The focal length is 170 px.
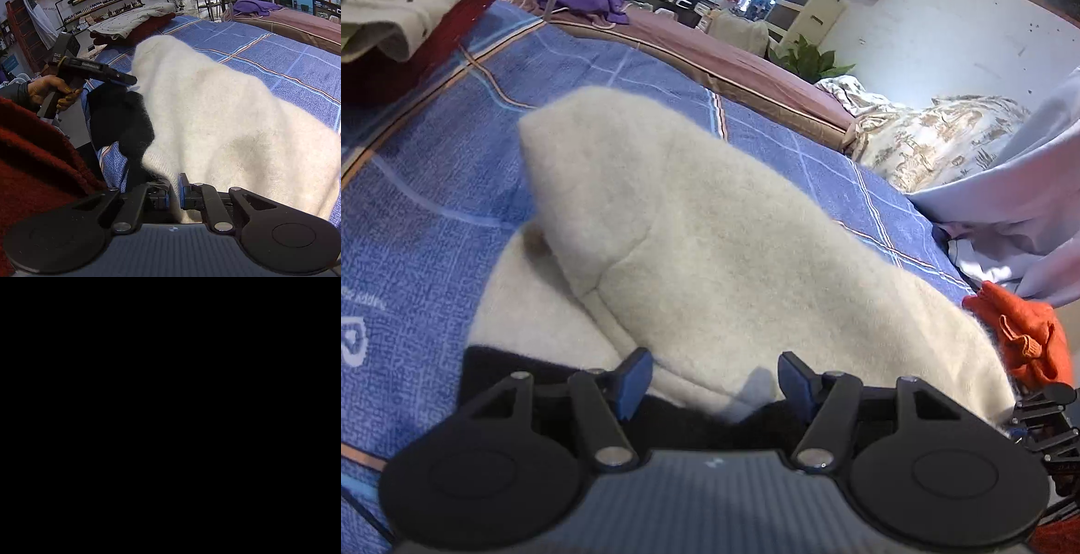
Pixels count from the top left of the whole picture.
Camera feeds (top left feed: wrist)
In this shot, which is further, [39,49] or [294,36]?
[39,49]

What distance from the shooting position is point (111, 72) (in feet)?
0.920

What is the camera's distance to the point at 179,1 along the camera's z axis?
2.840 m

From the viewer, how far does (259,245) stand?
0.043 m

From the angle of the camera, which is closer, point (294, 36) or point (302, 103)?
point (302, 103)

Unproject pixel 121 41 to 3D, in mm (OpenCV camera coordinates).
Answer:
(-171, -332, 512)

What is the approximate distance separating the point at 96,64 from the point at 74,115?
1719mm

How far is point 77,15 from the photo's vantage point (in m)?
1.776

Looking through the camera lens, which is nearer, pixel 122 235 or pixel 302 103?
pixel 122 235

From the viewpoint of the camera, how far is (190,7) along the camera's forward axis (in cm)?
306.6

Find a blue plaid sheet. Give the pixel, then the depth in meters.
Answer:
[289, 59], 0.331 meters

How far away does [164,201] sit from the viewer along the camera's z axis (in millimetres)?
94

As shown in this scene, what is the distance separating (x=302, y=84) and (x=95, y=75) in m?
0.412

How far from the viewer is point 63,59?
0.812 feet

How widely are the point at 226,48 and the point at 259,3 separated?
81.1 cm

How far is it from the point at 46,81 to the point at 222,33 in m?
0.566

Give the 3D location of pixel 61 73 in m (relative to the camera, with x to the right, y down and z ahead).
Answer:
(-0.210, -0.123, 0.267)

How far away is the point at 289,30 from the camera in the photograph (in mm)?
609
